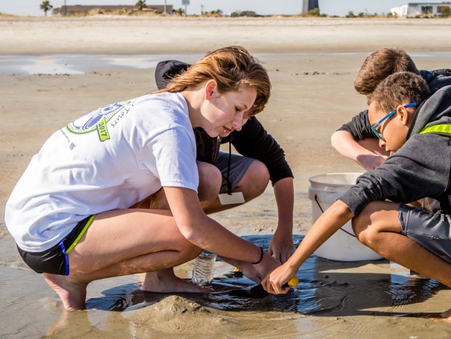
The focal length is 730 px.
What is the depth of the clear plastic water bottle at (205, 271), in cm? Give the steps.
Edges: (203, 252), (203, 286)
Physical size ≈ 17.1 cm
Apparent size = 286 − 252 = 34 px
Depth = focal length × physical size ÷ apparent size = 730 × 17.1 ÷ 34 = 367.1 cm
